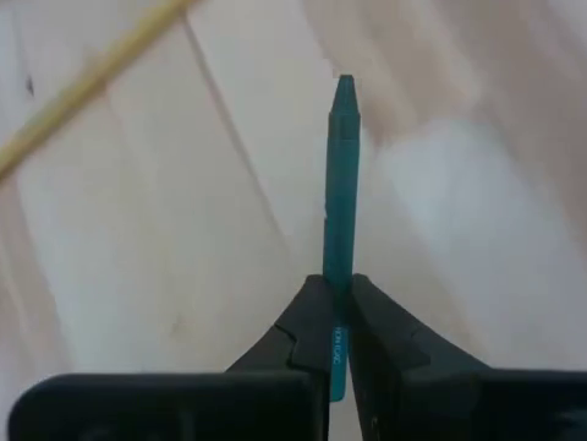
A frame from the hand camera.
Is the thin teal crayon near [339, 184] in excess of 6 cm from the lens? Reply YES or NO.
YES
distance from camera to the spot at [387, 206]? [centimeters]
14.1 cm
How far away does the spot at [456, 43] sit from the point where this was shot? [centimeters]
14.7 cm
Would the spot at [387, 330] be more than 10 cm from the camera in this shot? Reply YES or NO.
NO
